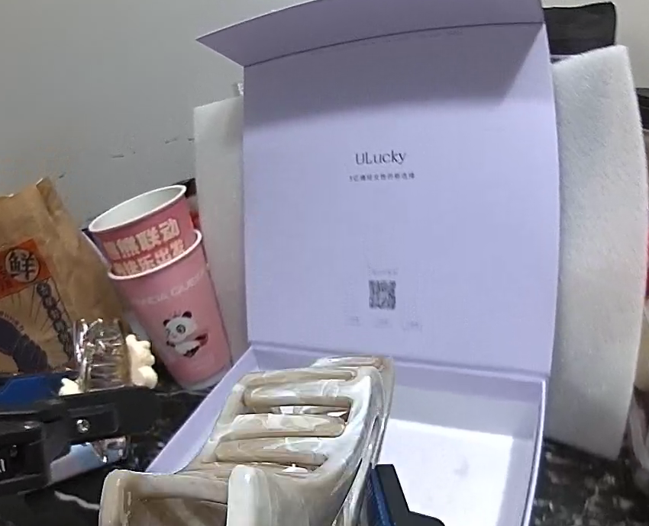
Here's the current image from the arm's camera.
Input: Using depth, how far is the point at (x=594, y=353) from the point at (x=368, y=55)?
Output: Somewhere around 0.240 m.
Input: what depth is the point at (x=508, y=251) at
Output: 0.269 m from the camera.
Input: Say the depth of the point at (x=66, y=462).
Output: The depth is 0.329 m.
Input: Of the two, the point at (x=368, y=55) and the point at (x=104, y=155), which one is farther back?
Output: It's the point at (x=104, y=155).
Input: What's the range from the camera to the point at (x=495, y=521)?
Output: 0.236 m.
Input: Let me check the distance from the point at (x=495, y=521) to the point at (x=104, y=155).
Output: That's roughly 0.688 m.
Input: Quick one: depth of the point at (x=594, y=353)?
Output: Estimated at 0.240 m.
